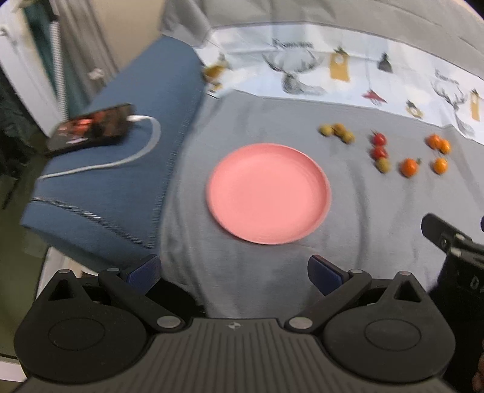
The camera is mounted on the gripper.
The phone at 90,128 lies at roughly 273 mm from the camera.
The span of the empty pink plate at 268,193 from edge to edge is 205 mm.
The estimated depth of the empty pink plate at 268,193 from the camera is 379 mm.
